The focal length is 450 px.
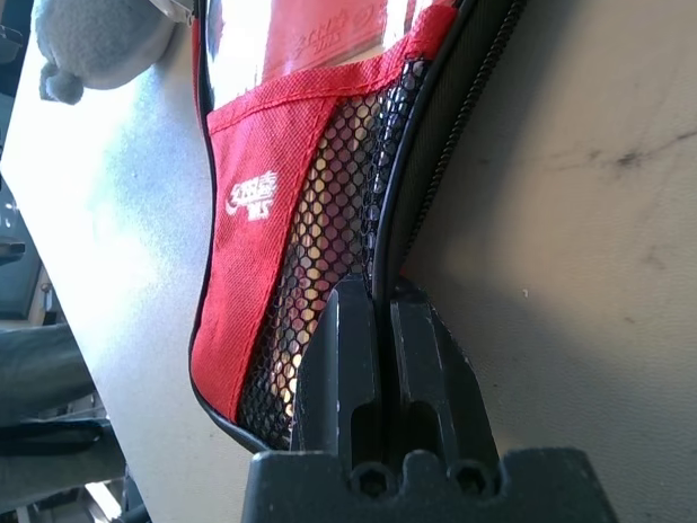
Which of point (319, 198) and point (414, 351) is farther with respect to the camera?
point (319, 198)

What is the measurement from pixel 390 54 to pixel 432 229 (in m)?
0.051

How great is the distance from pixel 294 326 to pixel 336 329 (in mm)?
36

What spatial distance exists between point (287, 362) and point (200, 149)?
0.538ft

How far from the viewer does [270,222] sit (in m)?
0.142

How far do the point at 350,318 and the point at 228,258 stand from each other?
0.249ft

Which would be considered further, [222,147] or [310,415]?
[222,147]

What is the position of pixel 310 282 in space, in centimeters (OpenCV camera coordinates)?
(-1.1, 0.6, 12.9)

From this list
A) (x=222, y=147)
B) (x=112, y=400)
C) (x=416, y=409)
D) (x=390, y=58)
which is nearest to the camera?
(x=416, y=409)

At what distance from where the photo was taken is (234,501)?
187 mm

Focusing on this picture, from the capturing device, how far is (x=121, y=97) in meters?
0.347

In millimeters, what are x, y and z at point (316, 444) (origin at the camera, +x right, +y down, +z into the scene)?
(-6, 32, 76)

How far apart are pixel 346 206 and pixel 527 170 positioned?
50 mm

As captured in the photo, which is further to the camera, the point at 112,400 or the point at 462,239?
the point at 112,400

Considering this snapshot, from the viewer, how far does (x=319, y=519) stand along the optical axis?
5.4 cm

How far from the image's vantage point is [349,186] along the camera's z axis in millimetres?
125

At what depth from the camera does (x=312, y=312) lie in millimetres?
126

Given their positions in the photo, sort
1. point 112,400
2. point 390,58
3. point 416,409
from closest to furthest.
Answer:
point 416,409 < point 390,58 < point 112,400

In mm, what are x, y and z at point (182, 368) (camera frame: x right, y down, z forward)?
(-87, 56, 230)

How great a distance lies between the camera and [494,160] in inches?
4.96

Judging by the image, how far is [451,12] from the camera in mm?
107

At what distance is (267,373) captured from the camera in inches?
5.41
